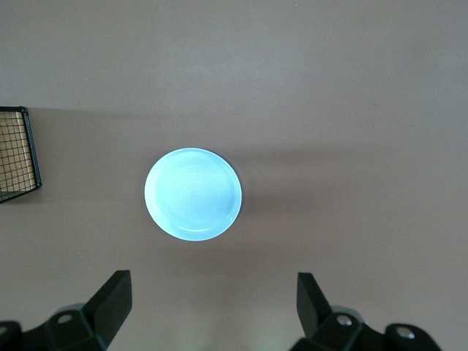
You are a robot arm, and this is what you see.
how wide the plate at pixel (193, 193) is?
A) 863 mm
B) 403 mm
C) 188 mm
C) 188 mm
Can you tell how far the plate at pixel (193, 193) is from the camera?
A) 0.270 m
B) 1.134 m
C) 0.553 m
C) 0.553 m
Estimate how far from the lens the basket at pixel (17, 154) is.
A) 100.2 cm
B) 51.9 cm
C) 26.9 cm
B) 51.9 cm
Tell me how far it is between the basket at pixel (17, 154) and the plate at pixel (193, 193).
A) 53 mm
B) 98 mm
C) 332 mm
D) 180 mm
C) 332 mm
